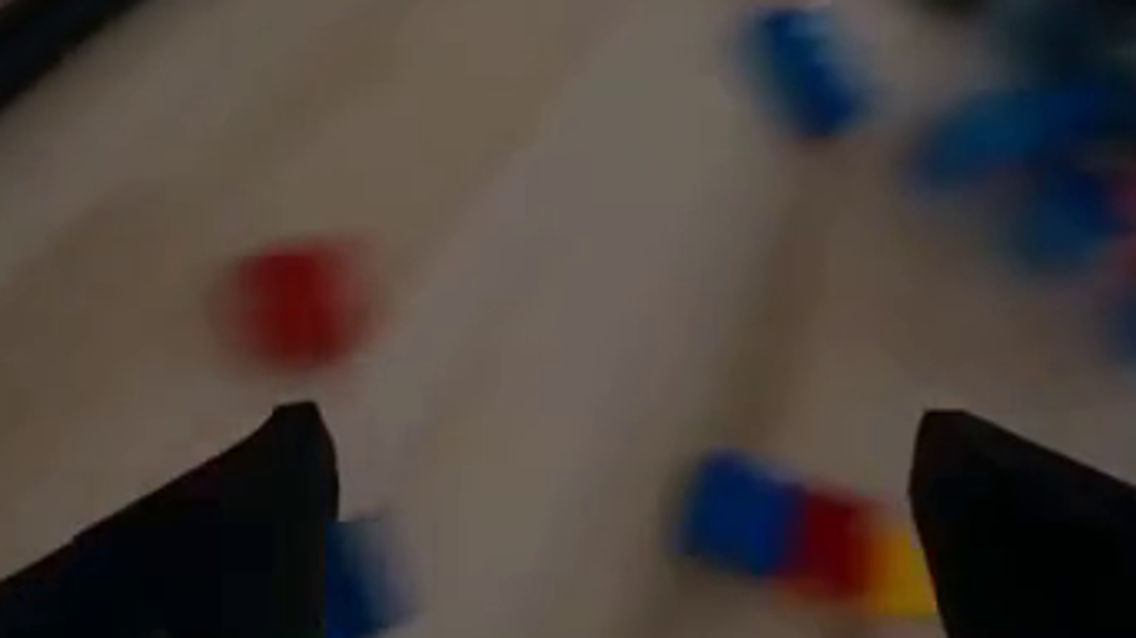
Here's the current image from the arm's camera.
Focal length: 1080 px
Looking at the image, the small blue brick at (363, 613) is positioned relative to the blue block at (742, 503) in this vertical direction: down.
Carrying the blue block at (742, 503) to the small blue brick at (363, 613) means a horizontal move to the left in the frame.
